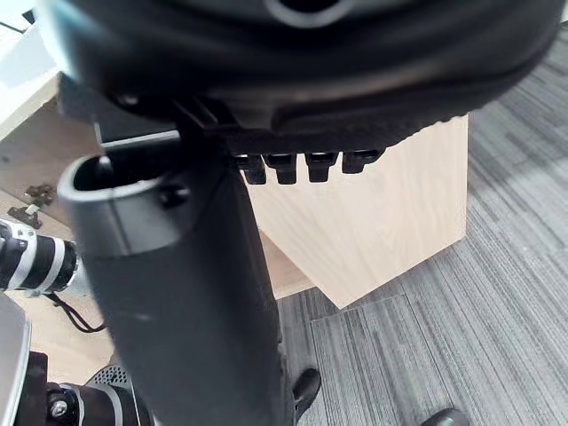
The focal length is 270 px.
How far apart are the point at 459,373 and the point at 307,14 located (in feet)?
2.72

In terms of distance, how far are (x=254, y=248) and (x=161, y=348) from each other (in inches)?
1.17

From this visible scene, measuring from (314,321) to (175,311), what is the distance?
0.90 meters

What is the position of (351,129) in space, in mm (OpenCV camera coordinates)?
(14, -20, 62)

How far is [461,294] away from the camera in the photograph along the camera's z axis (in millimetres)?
720

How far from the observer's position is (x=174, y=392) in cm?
6.1

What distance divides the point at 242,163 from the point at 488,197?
95.7 centimetres

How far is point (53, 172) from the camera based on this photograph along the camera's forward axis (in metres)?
0.61

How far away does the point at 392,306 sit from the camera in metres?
0.79

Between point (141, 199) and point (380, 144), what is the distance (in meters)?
0.06

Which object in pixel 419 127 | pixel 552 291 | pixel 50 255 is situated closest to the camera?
pixel 419 127

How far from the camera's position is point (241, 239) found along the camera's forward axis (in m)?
0.06

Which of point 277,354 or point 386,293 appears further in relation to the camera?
point 386,293

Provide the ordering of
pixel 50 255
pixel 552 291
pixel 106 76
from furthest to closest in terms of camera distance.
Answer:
pixel 552 291, pixel 50 255, pixel 106 76

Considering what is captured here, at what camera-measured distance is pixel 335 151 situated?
0.08 meters

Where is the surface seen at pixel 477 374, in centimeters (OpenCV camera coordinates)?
(43.8, 37.1, 62.0)

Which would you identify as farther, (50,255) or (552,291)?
(552,291)

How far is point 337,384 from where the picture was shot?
755mm

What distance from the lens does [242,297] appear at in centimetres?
6.3

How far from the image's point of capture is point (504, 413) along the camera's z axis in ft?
1.84

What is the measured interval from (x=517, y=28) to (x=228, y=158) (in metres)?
0.06

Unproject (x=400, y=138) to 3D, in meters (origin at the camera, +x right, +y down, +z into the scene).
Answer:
(0.029, -0.021, 0.071)

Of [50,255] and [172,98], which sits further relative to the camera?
[50,255]
